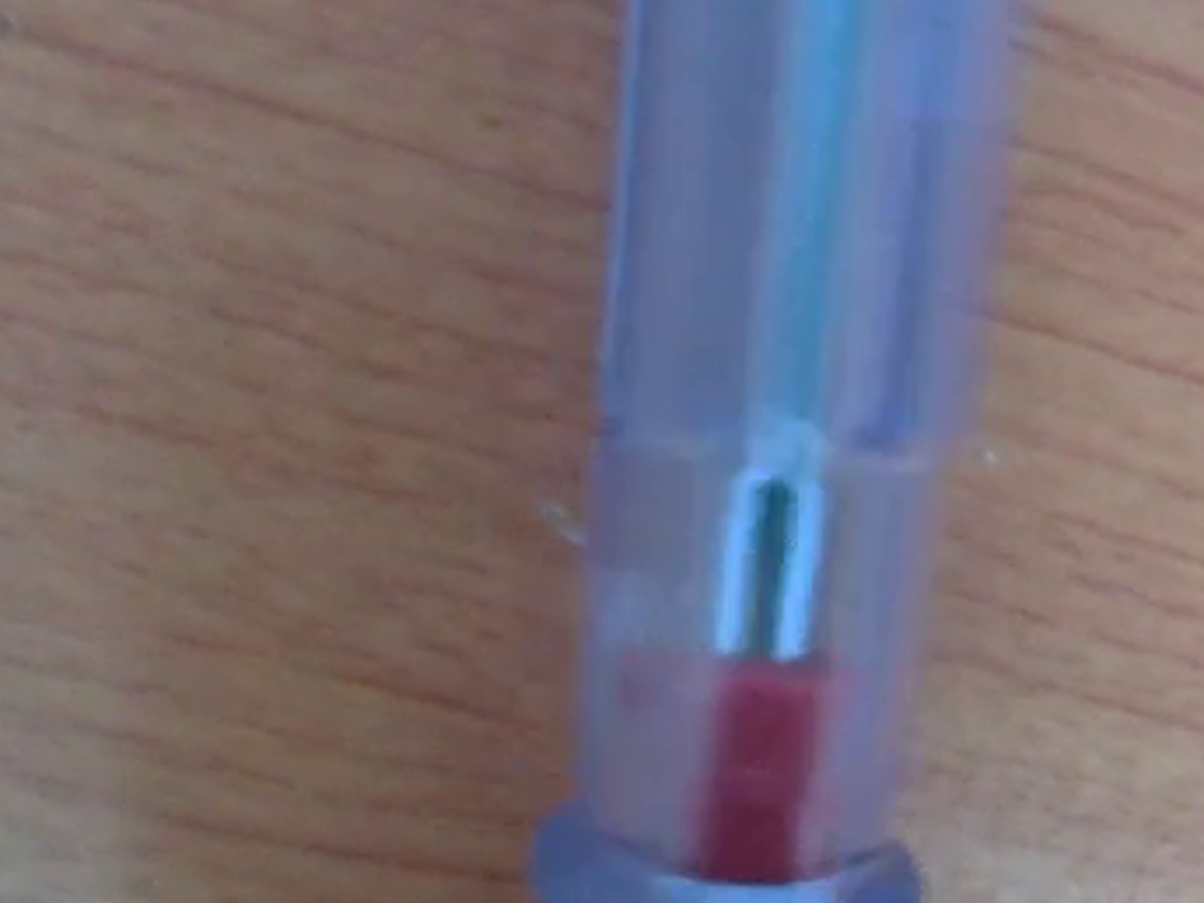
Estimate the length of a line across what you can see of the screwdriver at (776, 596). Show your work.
Actual size ≈ 2.2 cm
Opposite edges: (585, 577), (919, 611)
Apparent size = √((919 - 585)² + (611 - 577)²) = 336 px
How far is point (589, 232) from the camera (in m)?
0.088
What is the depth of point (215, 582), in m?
0.089
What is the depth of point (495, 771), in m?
0.093
